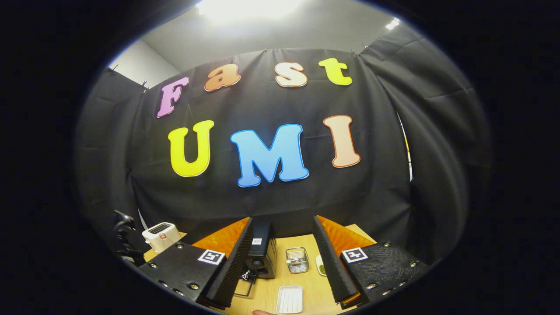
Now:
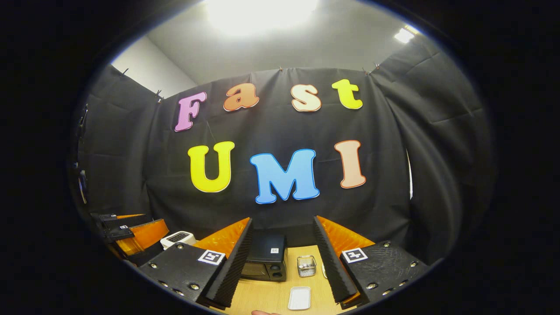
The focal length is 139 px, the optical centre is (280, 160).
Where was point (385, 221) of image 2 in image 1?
[384, 205]
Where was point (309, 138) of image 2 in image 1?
[294, 113]
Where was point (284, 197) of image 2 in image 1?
[269, 179]
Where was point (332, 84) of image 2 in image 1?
[319, 62]
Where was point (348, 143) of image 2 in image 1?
[338, 118]
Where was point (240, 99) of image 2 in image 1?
[222, 78]
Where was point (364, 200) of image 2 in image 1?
[360, 181]
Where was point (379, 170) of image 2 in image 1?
[374, 149]
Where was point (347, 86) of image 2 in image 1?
[335, 64]
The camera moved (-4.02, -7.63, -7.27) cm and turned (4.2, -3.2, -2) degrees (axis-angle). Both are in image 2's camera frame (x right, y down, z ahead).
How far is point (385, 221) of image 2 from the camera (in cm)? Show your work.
Match in image 1: (384, 205)
Lens distortion: too large to triangulate
Depth by eye ≈ 61.1 cm
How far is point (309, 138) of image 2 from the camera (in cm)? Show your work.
Match in image 1: (294, 113)
Lens distortion: too large to triangulate
Depth by eye ≈ 74.2 cm
